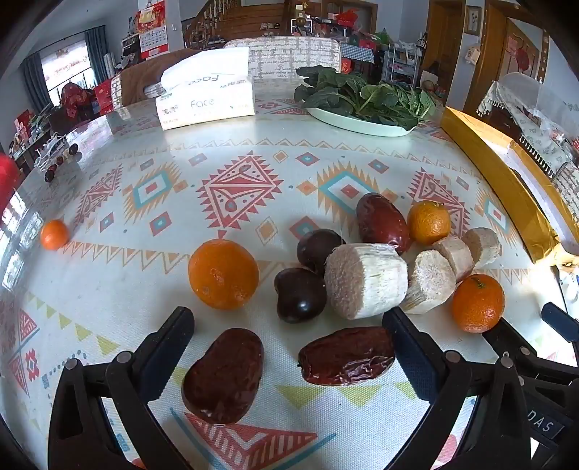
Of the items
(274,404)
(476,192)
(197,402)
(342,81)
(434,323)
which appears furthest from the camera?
(342,81)

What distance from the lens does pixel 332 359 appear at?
0.266 ft

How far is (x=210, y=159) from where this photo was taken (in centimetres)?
20.5

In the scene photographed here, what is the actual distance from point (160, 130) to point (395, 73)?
3856mm

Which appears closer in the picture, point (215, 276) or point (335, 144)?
point (215, 276)

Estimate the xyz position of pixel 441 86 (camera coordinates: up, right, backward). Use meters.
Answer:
(2.209, 2.134, -1.962)

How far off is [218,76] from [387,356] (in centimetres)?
34.5

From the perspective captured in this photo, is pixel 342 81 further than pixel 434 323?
Yes

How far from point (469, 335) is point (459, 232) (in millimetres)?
90

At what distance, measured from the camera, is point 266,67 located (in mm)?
576

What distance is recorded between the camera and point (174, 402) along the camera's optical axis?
0.271ft

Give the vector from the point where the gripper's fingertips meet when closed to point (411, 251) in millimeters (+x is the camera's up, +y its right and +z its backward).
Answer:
(29, 86, -7)

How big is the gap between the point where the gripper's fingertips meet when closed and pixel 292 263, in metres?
0.024

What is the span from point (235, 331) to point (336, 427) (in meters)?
0.069

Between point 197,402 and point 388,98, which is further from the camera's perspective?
point 388,98

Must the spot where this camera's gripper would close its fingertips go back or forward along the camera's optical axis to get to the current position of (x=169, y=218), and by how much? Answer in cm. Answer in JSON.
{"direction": "forward", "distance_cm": 2.6}

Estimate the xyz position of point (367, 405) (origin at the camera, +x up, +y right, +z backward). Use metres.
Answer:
(-0.081, 0.039, -0.084)

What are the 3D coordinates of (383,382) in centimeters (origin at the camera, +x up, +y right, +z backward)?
(-7.1, 4.9, -9.1)

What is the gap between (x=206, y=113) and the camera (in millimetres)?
251

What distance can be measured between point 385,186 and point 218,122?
0.766ft

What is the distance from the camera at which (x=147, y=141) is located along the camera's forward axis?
25.0 centimetres

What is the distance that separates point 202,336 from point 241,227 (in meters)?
0.077

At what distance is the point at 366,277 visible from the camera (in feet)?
0.277

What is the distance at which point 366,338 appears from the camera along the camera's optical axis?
8.5 centimetres

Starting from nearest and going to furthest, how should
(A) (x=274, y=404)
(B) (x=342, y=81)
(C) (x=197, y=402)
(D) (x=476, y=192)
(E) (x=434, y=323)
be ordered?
1. (C) (x=197, y=402)
2. (A) (x=274, y=404)
3. (E) (x=434, y=323)
4. (D) (x=476, y=192)
5. (B) (x=342, y=81)

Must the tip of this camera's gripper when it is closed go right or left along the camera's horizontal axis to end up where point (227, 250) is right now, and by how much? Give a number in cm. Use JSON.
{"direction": "left", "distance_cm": 2.8}

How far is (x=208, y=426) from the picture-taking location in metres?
0.077
